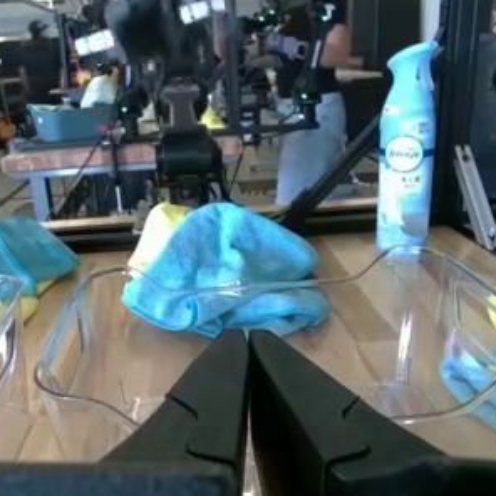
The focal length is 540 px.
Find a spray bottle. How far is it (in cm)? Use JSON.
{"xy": [408, 121], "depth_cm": 59.7}
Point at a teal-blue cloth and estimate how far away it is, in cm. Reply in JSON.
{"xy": [228, 248], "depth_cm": 57.0}
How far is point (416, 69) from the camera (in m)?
0.581
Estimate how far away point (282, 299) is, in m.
0.502
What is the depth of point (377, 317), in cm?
51.3
